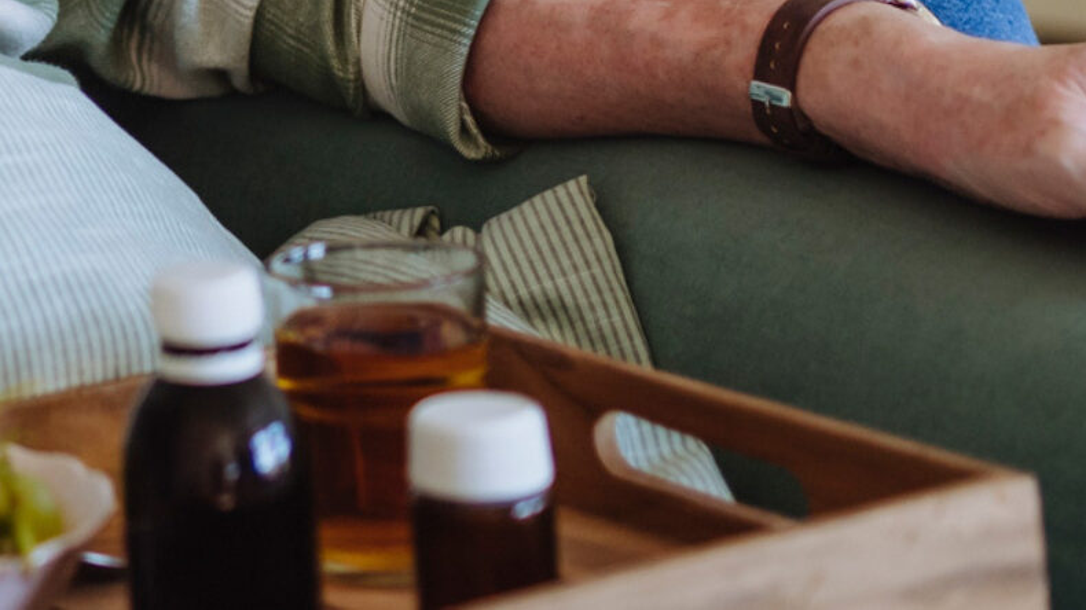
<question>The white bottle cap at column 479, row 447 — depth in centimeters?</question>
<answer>Roughly 64.9 cm</answer>
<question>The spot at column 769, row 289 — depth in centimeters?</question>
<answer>Roughly 92.6 cm</answer>
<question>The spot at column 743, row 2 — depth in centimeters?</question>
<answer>Roughly 102.1 cm</answer>
